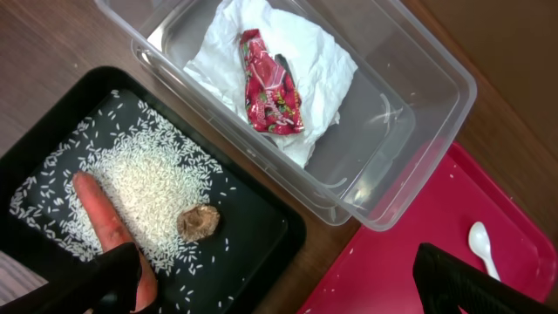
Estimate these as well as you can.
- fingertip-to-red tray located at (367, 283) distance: 31.3 centimetres.
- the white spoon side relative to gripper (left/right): Right.
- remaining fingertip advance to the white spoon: 22.7 centimetres.
